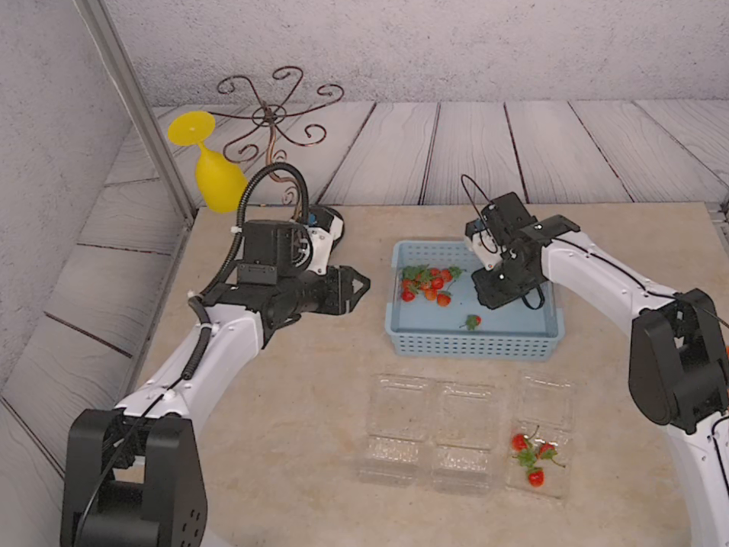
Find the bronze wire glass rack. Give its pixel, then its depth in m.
(272, 117), 0.939 m
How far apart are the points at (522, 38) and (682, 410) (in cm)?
66.6
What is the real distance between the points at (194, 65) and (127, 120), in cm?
16.4
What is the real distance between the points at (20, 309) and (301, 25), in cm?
59.8
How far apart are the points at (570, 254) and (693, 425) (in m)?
0.234
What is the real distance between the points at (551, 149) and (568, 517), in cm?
67.4
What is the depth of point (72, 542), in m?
0.446
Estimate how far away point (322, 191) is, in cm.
123.7
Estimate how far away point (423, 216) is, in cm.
122.9
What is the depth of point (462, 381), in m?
0.970
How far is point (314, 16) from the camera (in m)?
0.952
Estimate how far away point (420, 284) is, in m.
1.084
